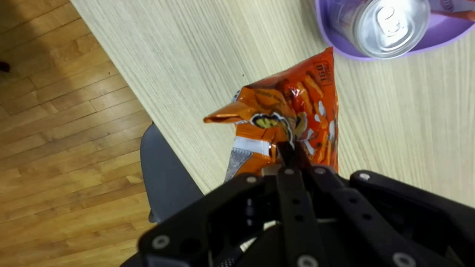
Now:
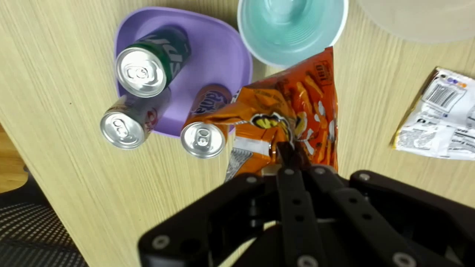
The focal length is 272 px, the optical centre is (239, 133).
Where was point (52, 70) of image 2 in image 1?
[225, 56]
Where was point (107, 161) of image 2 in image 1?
hidden
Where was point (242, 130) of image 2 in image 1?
moved
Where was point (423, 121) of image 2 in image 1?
out of view
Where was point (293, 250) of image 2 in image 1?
on the gripper
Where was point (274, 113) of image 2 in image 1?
moved
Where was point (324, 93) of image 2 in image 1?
moved
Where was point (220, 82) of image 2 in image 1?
out of view
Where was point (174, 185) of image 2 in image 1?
[386, 158]
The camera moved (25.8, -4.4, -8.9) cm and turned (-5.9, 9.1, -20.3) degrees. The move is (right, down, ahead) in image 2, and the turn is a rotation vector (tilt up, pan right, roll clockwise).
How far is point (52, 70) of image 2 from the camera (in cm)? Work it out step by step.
In image 1: (225, 56)
Lens distortion: small
Corrected for the turn = (225, 56) rotated by (5.9, -9.1, 20.3) degrees = (215, 16)
Disparity in x = 215 - 52 = 163 px
Pixels from centre = 215 - 239 = -24 px
Depth = (focal length * move right - pixels from centre * move ahead) / disparity = (272 * 25.8 - (-24) * (-8.9)) / 163 = (7017.6 - 213.6) / 163 = 6804 / 163 = 41.7 cm
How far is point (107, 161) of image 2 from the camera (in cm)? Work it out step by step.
In image 1: hidden, so can't triangulate
Depth by eye ~ 50.7 cm
